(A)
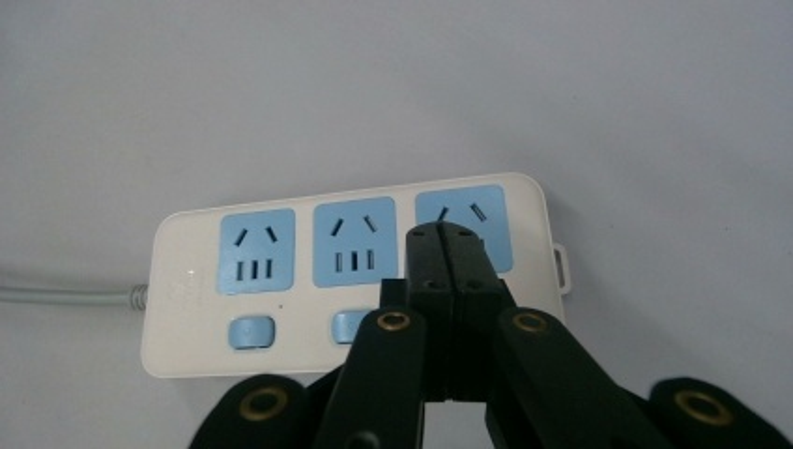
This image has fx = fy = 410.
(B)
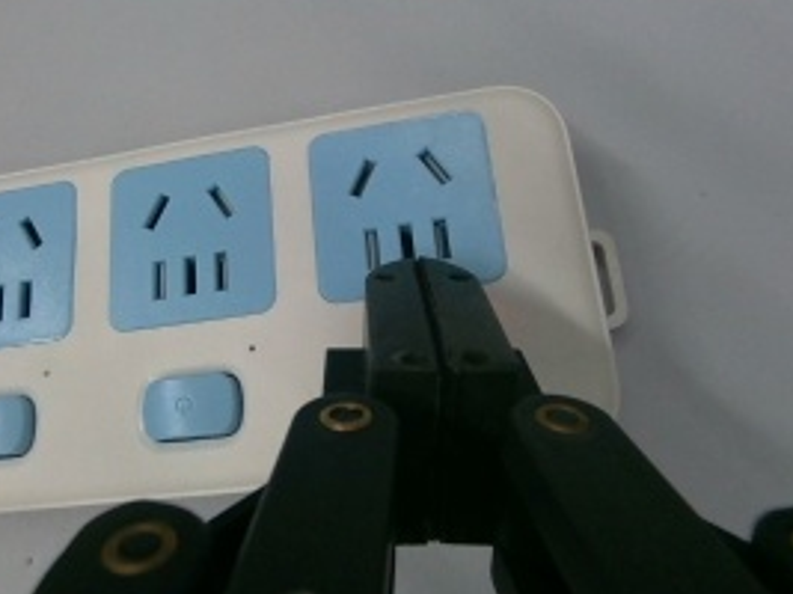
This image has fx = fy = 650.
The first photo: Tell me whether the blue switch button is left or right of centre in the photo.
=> left
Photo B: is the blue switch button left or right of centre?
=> left
